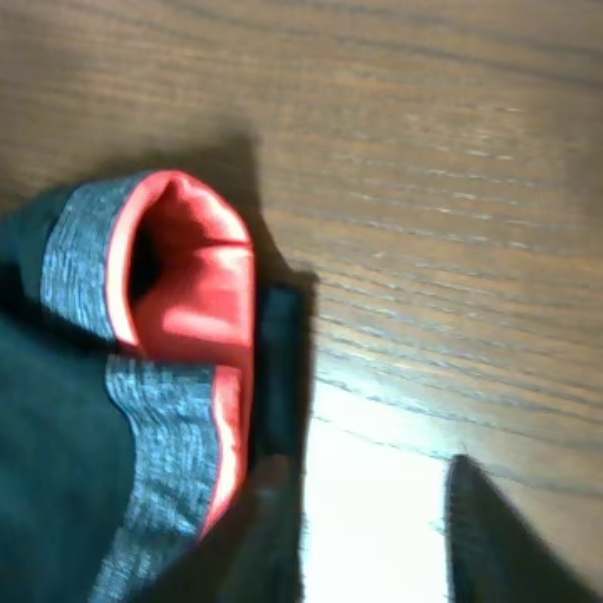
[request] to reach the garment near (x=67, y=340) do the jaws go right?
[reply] no
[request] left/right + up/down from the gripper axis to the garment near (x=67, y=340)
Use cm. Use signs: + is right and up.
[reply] [-12.3, -3.5]
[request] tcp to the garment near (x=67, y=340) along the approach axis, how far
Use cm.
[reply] 12.0
